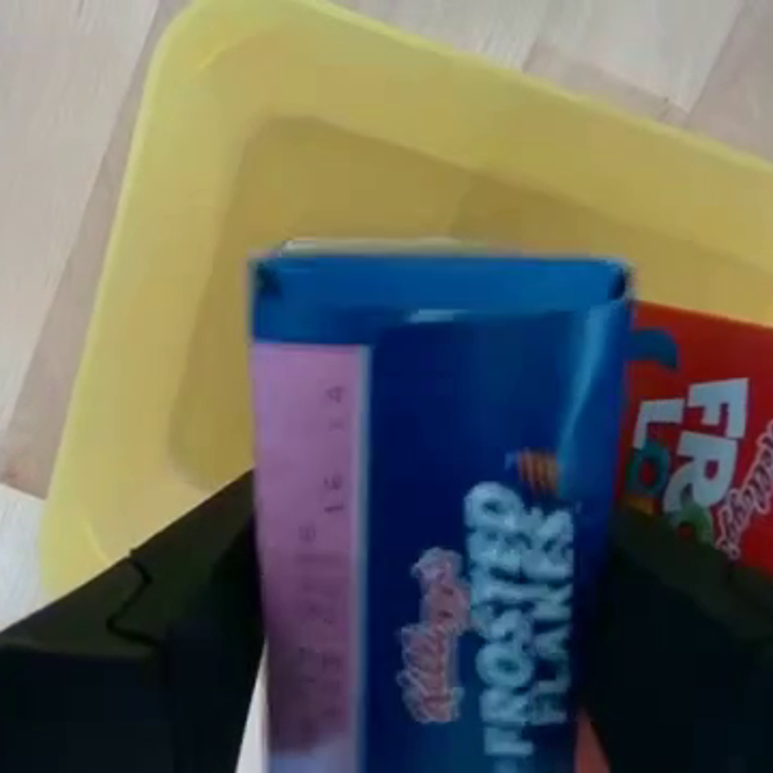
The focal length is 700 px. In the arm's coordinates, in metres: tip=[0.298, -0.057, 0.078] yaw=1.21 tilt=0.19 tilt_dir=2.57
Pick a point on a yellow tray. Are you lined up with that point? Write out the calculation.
Yellow tray: pixel (305, 194)
Spot straight below the gripper: (413, 502)
Error right in the picture ≈ -0.019 m
Error up in the picture ≈ 0.055 m
Picture right, in the arm's axes = (cos(yaw), sin(yaw)) = (cos(1.21), sin(1.21)) = (0.353, 0.936)
Picture up, in the arm's axes = (-sin(yaw), cos(yaw)) = (-0.936, 0.353)
Move = error right × picture right + error up × picture up = -0.019 × (0.353, 0.936) + 0.055 × (-0.936, 0.353) = (-0.058, 0.002) m
Target = tip + move = (0.298, -0.057) + (-0.058, 0.002) = (0.240, -0.055) m
Length of the move = √((-0.058)² + 0.002²) = 0.058 m
Lined up (within 0.02 m)? 0.058 ≥ 0.02, so no
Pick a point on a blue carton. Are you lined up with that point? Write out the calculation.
Blue carton: pixel (439, 494)
Spot straight below the gripper: (413, 502)
Error right in the picture ≈ -0.003 m
Error up in the picture ≈ 0.014 m
Picture right, in the arm's axes = (cos(yaw), sin(yaw)) = (cos(1.21), sin(1.21)) = (0.353, 0.936)
Picture up, in the arm's axes = (-sin(yaw), cos(yaw)) = (-0.936, 0.353)
Move = error right × picture right + error up × picture up = -0.003 × (0.353, 0.936) + 0.014 × (-0.936, 0.353) = (-0.014, 0.002) m
Target = tip + move = (0.298, -0.057) + (-0.014, 0.002) = (0.284, -0.055) m
Length of the move = √((-0.014)² + 0.002²) = 0.014 m
Lined up (within 0.02 m)? 0.014 < 0.02, so yes
